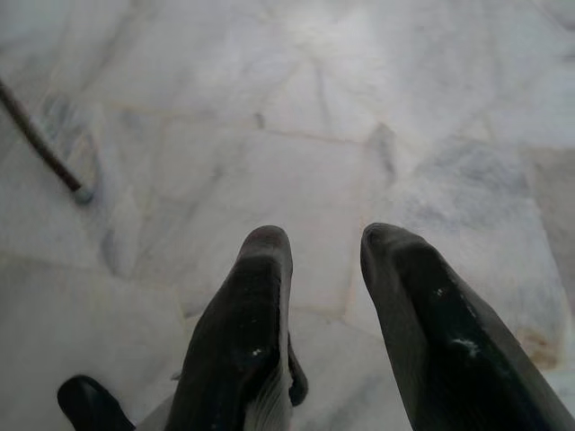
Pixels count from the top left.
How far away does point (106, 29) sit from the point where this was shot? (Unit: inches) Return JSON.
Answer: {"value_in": 33.2}
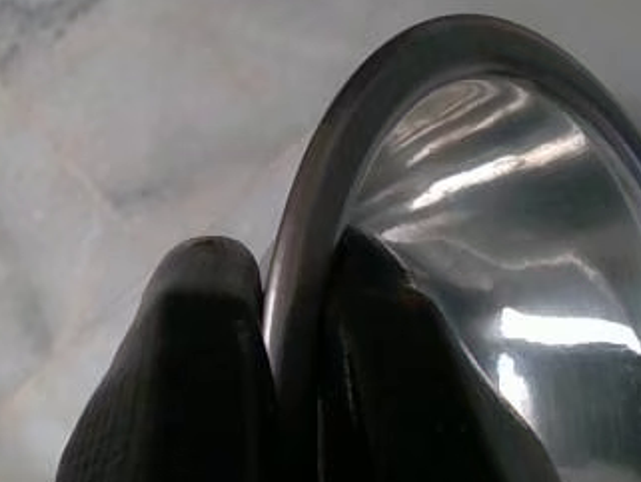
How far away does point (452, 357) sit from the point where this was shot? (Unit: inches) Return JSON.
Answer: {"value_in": 2.9}
